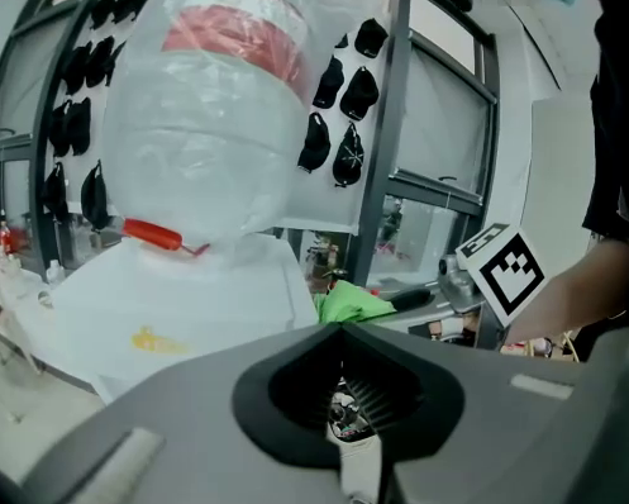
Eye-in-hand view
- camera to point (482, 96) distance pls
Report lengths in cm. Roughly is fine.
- about 74 centimeters
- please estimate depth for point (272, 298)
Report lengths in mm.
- about 192 millimeters
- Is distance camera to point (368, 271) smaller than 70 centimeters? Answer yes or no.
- no
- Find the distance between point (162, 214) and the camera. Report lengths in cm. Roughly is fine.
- about 15 centimeters
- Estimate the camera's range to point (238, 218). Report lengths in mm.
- about 189 millimeters
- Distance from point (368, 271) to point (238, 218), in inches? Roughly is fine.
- about 30 inches
